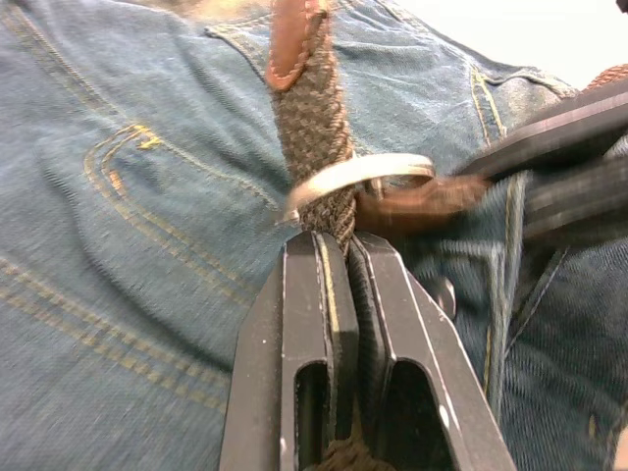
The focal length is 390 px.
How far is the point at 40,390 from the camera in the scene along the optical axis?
0.12 meters

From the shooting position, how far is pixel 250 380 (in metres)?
0.06

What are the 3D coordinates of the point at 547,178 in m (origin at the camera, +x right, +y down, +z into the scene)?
(0.063, -0.015, 0.104)

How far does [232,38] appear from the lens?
25.4 centimetres

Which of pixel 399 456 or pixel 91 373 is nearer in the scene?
pixel 399 456

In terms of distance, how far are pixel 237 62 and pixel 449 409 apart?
237 millimetres

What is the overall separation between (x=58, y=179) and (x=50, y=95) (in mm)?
61

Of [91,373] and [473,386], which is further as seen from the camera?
[91,373]

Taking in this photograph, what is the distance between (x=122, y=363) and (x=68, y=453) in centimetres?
2.7

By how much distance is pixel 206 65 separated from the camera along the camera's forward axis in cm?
23.3

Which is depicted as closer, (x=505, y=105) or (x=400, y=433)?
(x=400, y=433)

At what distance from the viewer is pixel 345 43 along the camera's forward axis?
274 millimetres

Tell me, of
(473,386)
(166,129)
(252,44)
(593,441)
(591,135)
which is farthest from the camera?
(252,44)

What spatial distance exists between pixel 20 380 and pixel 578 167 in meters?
0.17

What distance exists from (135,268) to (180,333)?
0.03 metres

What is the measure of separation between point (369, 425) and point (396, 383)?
1.1 cm

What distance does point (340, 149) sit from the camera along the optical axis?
8.8 centimetres

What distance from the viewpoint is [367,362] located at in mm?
63

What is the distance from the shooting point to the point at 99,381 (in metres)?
0.12

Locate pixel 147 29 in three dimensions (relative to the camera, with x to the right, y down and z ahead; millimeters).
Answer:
(-103, -127, 240)

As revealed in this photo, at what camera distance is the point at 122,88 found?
8.15 inches

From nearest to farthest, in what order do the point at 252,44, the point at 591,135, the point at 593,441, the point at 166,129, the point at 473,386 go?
the point at 473,386, the point at 591,135, the point at 593,441, the point at 166,129, the point at 252,44

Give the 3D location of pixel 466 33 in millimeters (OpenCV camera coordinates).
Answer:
(134, -175, 336)
